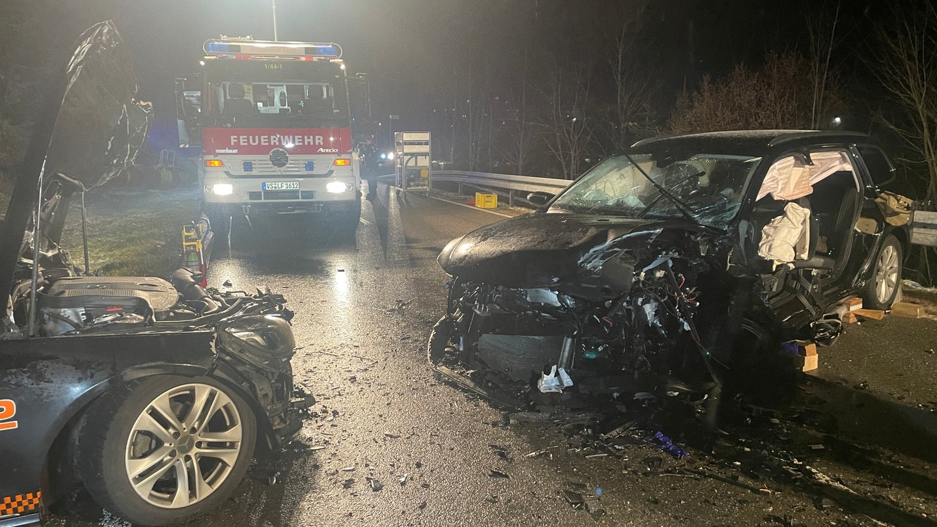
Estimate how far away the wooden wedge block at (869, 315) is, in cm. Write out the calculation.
Endpoints: (850, 311), (885, 316)
Actual span ≈ 34.0 cm
Apparent span = √((885 − 850)² + (316 − 311)²) = 35 px
Focal length ≈ 610 px
Depth = focal length × actual span ÷ apparent span = 610 × 34.0 ÷ 35 = 592.6 cm
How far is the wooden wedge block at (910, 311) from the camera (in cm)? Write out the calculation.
Endpoints: (891, 309), (926, 313)
Actual span ≈ 35.6 cm
Apparent span = √((926 − 891)² + (313 − 309)²) = 35 px
Depth = focal length × actual span ÷ apparent span = 610 × 35.6 ÷ 35 = 620.5 cm
